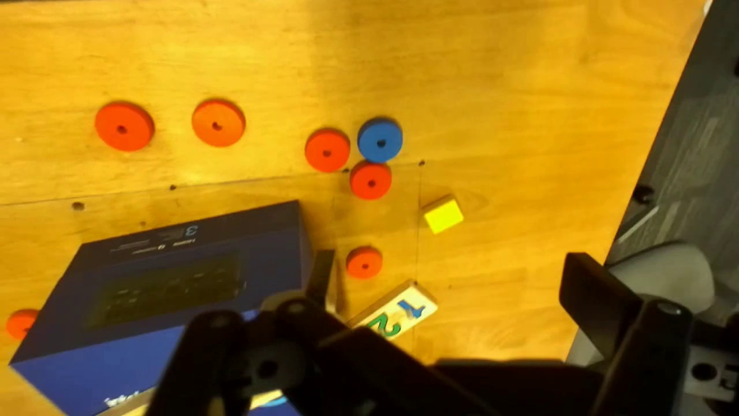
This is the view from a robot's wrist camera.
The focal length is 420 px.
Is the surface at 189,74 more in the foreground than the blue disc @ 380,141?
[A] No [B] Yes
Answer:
B
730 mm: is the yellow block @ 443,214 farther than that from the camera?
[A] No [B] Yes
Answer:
A
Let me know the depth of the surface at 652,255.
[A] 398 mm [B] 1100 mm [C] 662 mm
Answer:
B
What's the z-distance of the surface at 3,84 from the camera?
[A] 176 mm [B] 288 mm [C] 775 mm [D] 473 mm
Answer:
B
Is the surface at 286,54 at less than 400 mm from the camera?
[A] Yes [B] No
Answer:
A
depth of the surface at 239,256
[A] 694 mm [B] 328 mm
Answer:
B
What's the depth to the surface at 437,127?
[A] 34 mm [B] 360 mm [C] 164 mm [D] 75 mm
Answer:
B
